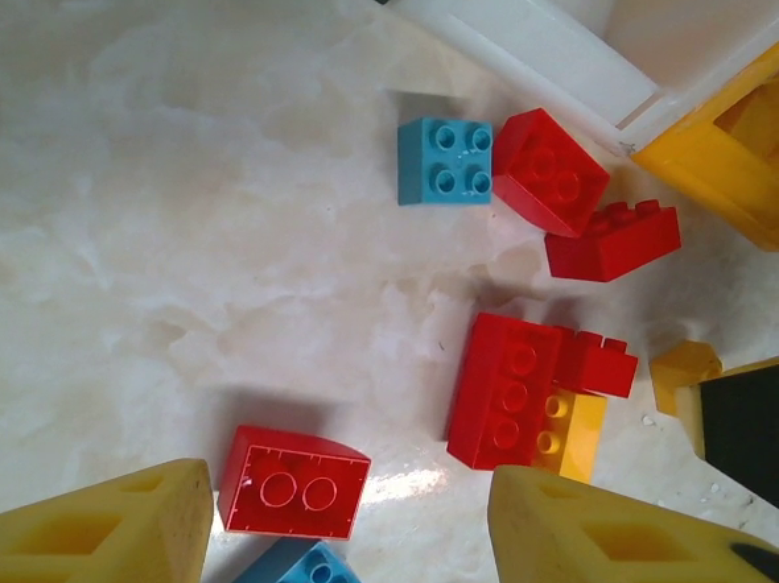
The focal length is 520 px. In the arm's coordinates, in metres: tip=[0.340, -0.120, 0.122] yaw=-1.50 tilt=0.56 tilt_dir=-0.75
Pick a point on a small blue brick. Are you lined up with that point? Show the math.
Small blue brick: pixel (442, 154)
Where the gripper would land: (229, 368)
Error right in the image ≈ 0.077 m
Error up in the image ≈ 0.080 m
Image right, in the arm's axes = (cos(yaw), sin(yaw)) = (cos(-1.50), sin(-1.50)) = (0.071, -0.997)
Image up, in the arm's axes = (-sin(yaw), cos(yaw)) = (0.997, 0.071)
Move = error right × image right + error up × image up = 0.077 × (0.071, -0.997) + 0.080 × (0.997, 0.071) = (0.085, -0.071) m
New position = tip + move = (0.340, -0.120) + (0.085, -0.071) = (0.425, -0.191) m
Length of the move = √(0.085² + (-0.071)²) = 0.111 m
Lined up (within 0.02 m)? 0.111 ≥ 0.02, so no
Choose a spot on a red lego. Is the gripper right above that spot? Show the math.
Red lego: pixel (545, 174)
Where the gripper would land: (229, 368)
Error right in the image ≈ 0.125 m
Error up in the image ≈ 0.075 m
Image right, in the arm's axes = (cos(yaw), sin(yaw)) = (cos(-1.50), sin(-1.50)) = (0.071, -0.997)
Image up, in the arm's axes = (-sin(yaw), cos(yaw)) = (0.997, 0.071)
Move = error right × image right + error up × image up = 0.125 × (0.071, -0.997) + 0.075 × (0.997, 0.071) = (0.084, -0.119) m
New position = tip + move = (0.340, -0.120) + (0.084, -0.119) = (0.424, -0.239) m
Length of the move = √(0.084² + (-0.119)²) = 0.146 m
Lined up (within 0.02 m)? 0.146 ≥ 0.02, so no
